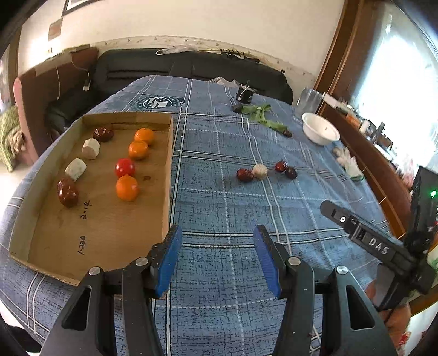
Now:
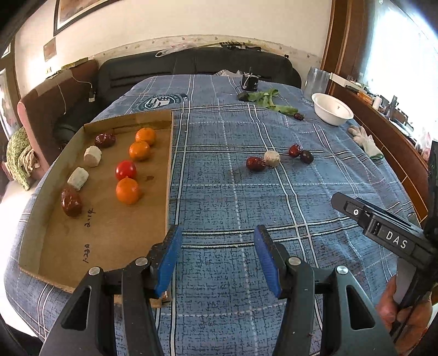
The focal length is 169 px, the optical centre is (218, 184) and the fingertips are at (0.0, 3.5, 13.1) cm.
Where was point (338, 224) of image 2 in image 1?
[315, 235]
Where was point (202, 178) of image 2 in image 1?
[196, 183]
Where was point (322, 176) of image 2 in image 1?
[304, 192]
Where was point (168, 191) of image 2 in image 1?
[168, 194]
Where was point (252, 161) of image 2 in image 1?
[243, 173]
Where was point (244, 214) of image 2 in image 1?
[233, 220]
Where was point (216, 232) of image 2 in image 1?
[207, 233]
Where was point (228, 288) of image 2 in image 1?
[217, 284]
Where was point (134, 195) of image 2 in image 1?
[134, 193]
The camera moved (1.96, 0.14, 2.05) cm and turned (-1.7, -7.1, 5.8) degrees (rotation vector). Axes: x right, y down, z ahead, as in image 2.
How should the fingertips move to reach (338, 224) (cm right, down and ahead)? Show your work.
In image 1: (315, 235)
Lens distortion: too large to triangulate
Estimated depth ≈ 18.9 cm
Right of the camera ≈ 17.0 cm
Down from the camera ≈ 5.6 cm
Offset = (right, down, depth) - fingertips = (17.0, 5.6, 18.9) - (0.0, 3.5, 13.1) = (17.0, 2.1, 5.8) cm
Between the fingers? no
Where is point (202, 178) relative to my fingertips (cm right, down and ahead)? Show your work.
In image 1: (196, 183)
Lens distortion: small
With the camera's turn undone = (196, 183) rotated by (1.7, 7.1, -5.8) degrees = (217, 179)
Disparity in x = 217 - 202 = 15 px
Pixels from centre = 217 - 218 = -1 px
Depth = (focal length · move right - pixels from centre · move ahead) / disparity = (169 · 1.96 - (-1) · 2.05) / 15 = (331.24 - (-2.05)) / 15 = 333.29 / 15 = 22.2 cm
Right of the camera = (x - centre x) · depth / focal length = (202 - 218) · 22.2 / 169 = -2.1 cm
Down from the camera = (y - centre y) · depth / focal length = (178 - 184) · 22.2 / 169 = -0.8 cm
Offset = (right, down, depth) - fingertips = (-2.1, -0.8, 22.2) - (0.0, 3.5, 13.1) = (-2.1, -4.3, 9.1) cm
Between the fingers? no
